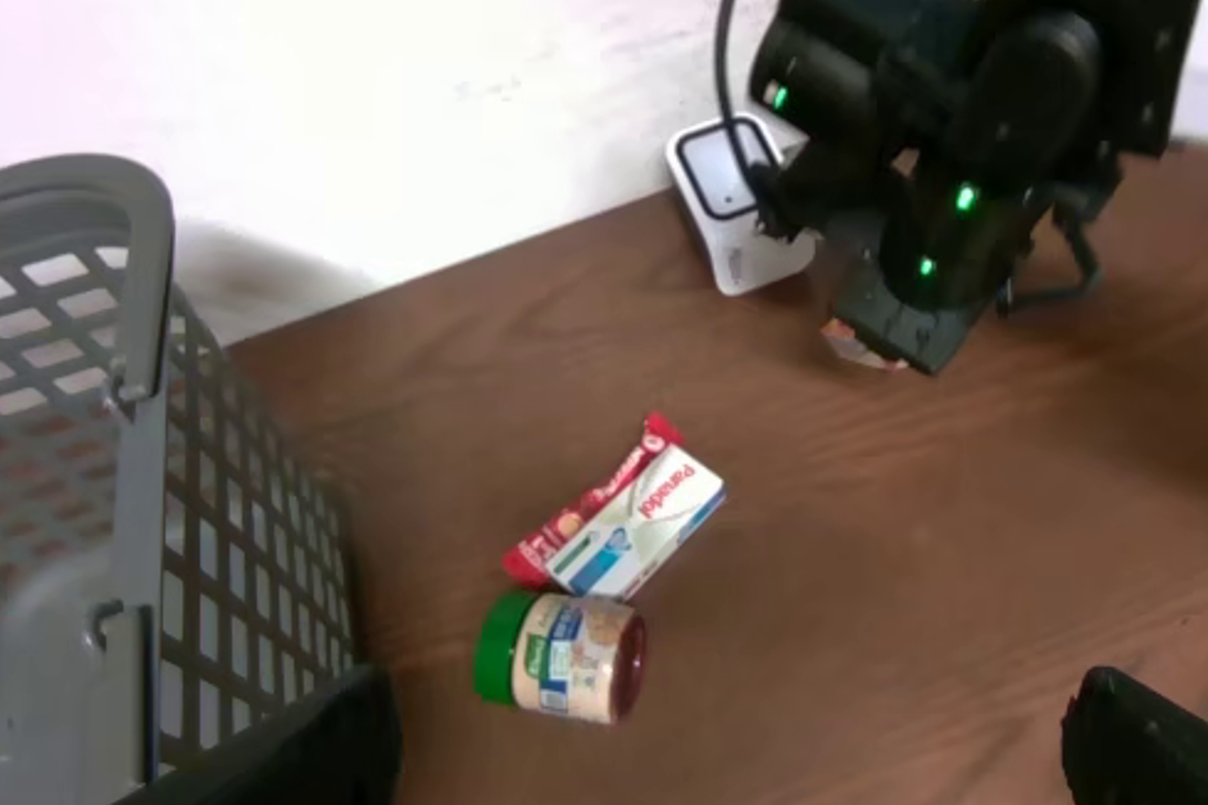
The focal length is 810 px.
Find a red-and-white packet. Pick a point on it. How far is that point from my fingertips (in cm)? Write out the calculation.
Where the fingertips would meet: at (718, 712), depth ≈ 9.5 cm
Red-and-white packet: at (524, 561), depth ≈ 53.9 cm
Ahead = object depth - fingertip depth = 53.9 - 9.5 = 44.4 cm
Right of the fingertips ≈ -13.5 cm
Down from the fingertips ≈ 5.6 cm
Straight-line distance = √(ahead² + right² + down²) = √(44.4² + (-13.5)² + 5.6²) = 46.7 cm
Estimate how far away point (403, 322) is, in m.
0.69
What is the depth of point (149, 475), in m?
0.29
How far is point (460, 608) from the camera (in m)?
0.54
